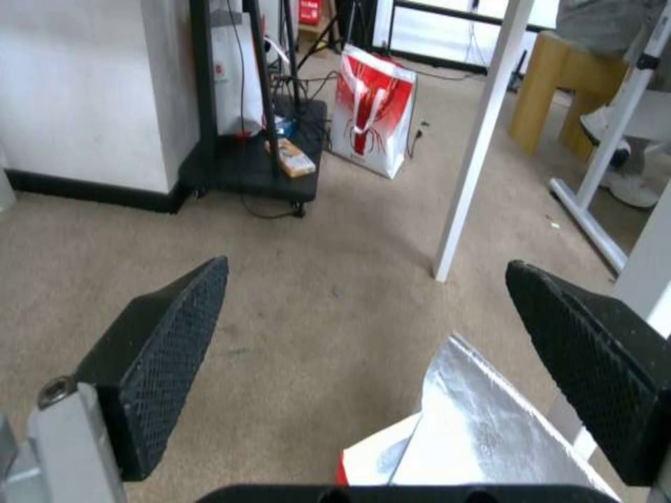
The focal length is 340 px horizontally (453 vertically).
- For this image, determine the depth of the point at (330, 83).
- ~79.7 inches
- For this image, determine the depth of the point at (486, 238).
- ~45.6 inches
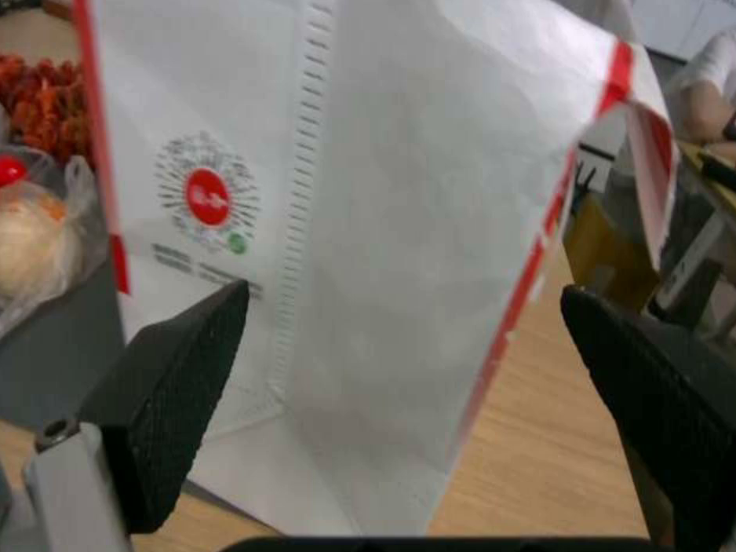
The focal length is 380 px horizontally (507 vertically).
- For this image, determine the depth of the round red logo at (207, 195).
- ~6.6 inches
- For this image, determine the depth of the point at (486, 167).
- ~4.6 inches
